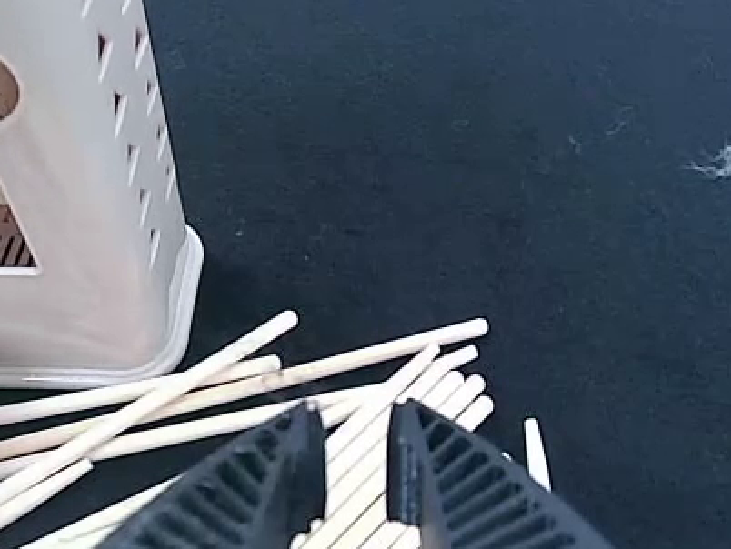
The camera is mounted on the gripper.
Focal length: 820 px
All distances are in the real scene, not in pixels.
distance from the point at (x=70, y=480) to the point at (x=679, y=359) is roughly 177 millimetres
A straight line from the point at (x=573, y=59) to the point at (x=730, y=479) would be 179 millimetres long.
Of the point at (x=484, y=148) and the point at (x=679, y=359), the one farther from the camera is the point at (x=484, y=148).
The point at (x=70, y=480) has a depth from the camera of 224 millimetres.
Seen from the camera, the point at (x=730, y=479) lies at a depth of 223 millimetres.
The distance between the lens and the point at (x=573, y=59) is 331 millimetres.
Checking the point at (x=51, y=191) against the point at (x=593, y=333), the farther from the camera turns out to be the point at (x=593, y=333).
